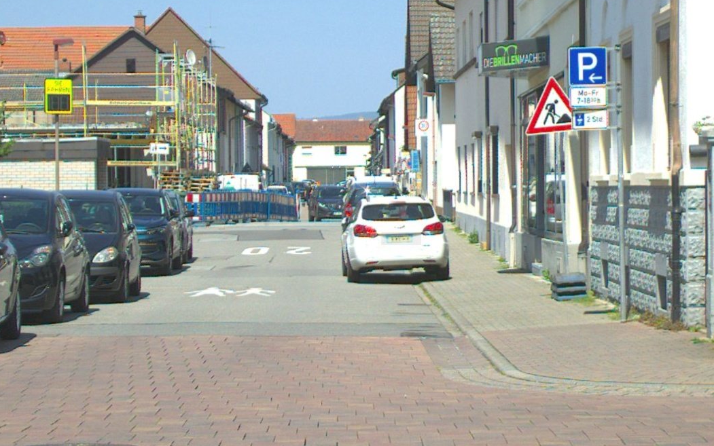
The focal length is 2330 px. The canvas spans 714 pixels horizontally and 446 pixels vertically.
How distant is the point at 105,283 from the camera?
30.4 m

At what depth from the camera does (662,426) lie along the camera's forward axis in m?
14.0

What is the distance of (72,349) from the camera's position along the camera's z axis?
2273 centimetres

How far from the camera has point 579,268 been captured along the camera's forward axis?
3587cm

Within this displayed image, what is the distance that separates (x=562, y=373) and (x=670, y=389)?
1.34 m

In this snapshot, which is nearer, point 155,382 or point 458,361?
point 155,382

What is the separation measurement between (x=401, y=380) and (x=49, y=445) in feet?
17.7

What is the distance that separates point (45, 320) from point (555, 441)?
15.4 meters

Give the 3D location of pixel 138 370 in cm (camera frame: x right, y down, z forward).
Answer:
(-186, 125, 1977)

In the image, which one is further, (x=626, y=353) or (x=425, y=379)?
(x=626, y=353)

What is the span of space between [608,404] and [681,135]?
30.8 ft

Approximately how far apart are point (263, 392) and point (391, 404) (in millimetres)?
1509

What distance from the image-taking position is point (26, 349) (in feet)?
74.8

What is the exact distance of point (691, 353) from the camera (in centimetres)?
2012

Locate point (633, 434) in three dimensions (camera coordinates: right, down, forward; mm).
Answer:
(1614, 1228, 13561)

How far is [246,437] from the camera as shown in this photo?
13661 mm

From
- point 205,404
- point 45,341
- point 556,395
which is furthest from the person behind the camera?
point 45,341

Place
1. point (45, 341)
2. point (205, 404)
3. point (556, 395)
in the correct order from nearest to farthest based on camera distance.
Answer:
point (205, 404)
point (556, 395)
point (45, 341)

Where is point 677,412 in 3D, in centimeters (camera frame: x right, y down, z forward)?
(212, 124, 1531)

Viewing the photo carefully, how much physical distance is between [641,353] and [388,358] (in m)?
2.49

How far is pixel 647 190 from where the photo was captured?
27.3m

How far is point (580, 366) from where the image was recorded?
64.3 ft

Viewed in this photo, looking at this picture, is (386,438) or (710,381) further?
(710,381)
